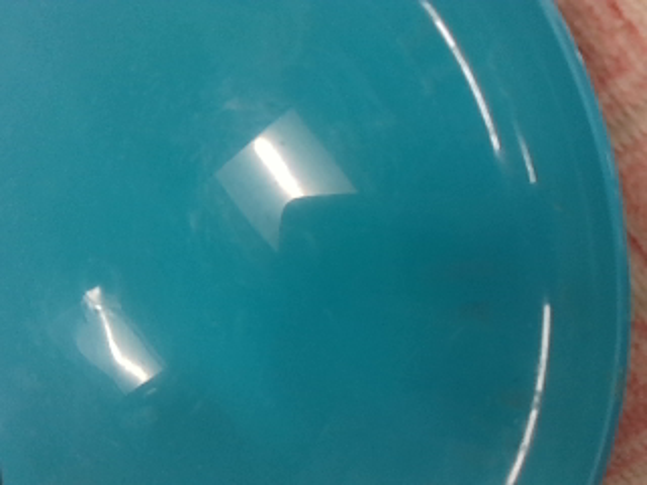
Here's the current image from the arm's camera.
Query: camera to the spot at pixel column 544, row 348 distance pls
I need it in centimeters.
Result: Depth: 9.0 cm.
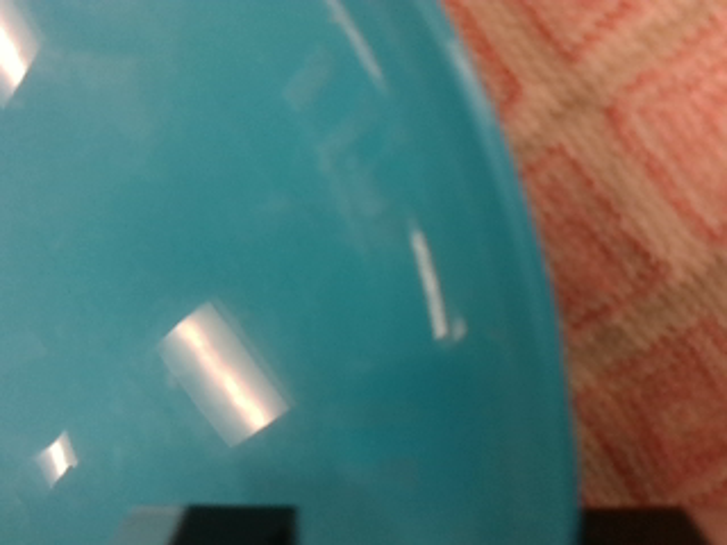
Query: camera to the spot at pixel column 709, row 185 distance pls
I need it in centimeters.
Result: Depth: 6.5 cm.
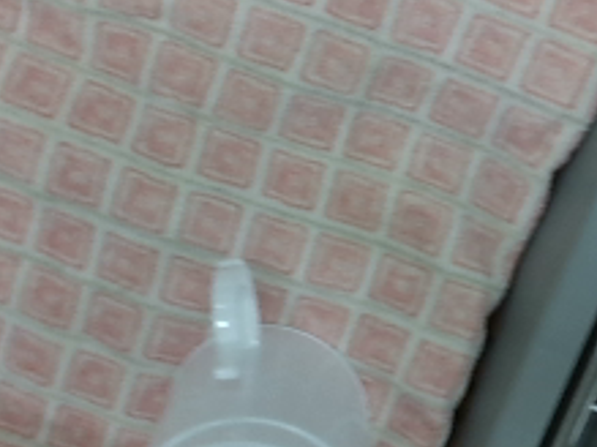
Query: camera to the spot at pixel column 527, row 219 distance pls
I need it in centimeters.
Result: Depth: 27.4 cm.
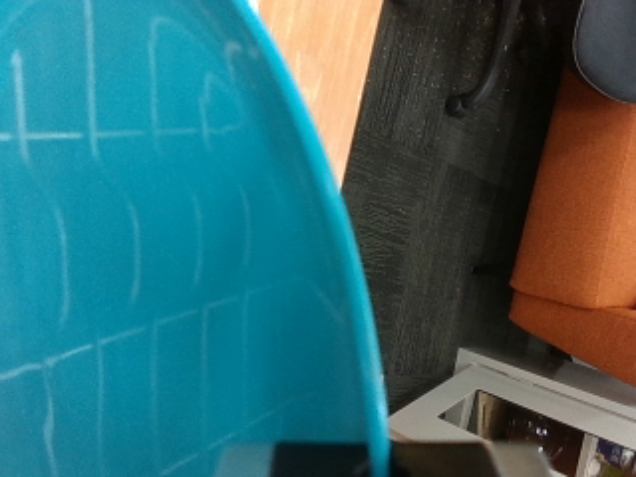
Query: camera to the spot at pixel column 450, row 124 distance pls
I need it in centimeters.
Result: Depth: 161.2 cm.
